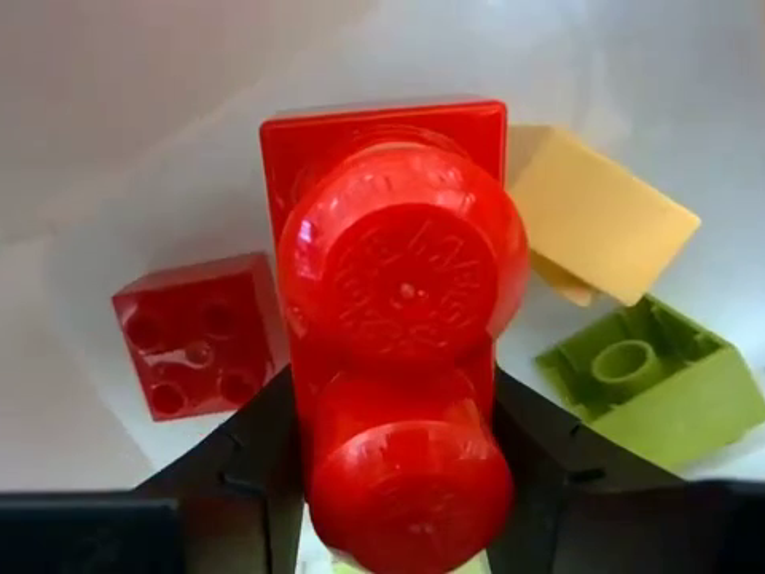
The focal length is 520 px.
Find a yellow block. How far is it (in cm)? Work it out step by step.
Location: (608, 228)
Opposite edges: (540, 274), (612, 163)
Span in the image = √((612 - 540)² + (274 - 163)²) = 132 px
Actual span ≈ 2.3 cm
Distance from the camera = focal length × actual span / span in the image = 520 × 2.3 / 132 = 9.1 cm
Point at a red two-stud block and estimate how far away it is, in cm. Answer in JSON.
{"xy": [196, 311], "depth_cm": 11.2}
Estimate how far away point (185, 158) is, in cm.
12.1
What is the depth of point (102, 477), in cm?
15.3
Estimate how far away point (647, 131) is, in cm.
11.6
